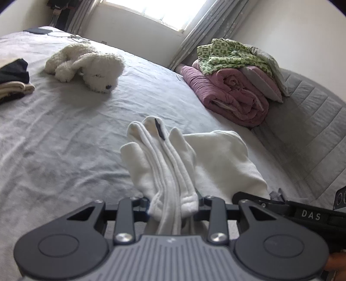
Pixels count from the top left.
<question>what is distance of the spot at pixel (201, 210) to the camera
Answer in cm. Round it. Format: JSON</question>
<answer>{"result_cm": 11}</answer>
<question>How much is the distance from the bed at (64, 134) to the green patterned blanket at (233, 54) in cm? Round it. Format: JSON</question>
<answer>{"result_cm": 109}</answer>
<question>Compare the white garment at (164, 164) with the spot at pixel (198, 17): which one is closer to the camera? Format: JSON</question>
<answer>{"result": "white garment at (164, 164)"}</answer>
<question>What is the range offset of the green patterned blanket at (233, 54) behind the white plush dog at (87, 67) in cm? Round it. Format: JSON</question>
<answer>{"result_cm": 53}</answer>
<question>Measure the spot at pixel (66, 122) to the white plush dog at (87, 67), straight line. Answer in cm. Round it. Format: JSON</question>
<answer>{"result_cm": 20}</answer>
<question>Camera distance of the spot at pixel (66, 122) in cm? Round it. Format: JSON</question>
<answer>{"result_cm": 26}</answer>
